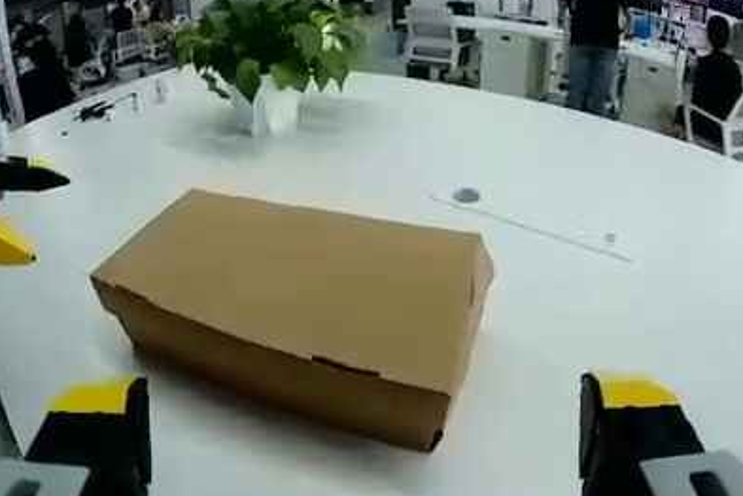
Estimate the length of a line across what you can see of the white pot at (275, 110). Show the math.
Actual span ≈ 14.6 cm
Opposite edges: (234, 114), (300, 96)
Span in pixels = √((300 - 234)² + (114 - 96)²) = 68 px
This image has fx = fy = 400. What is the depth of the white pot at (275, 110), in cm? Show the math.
Distance = focal length · actual span / span in pixels = 400 · 14.6 / 68 = 85.9 cm
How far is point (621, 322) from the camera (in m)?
0.32
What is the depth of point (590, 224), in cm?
47.4
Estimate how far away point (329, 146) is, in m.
0.73
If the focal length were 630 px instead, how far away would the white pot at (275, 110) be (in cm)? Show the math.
Distance = focal length · actual span / span in pixels = 630 · 14.6 / 68 = 135.3 cm
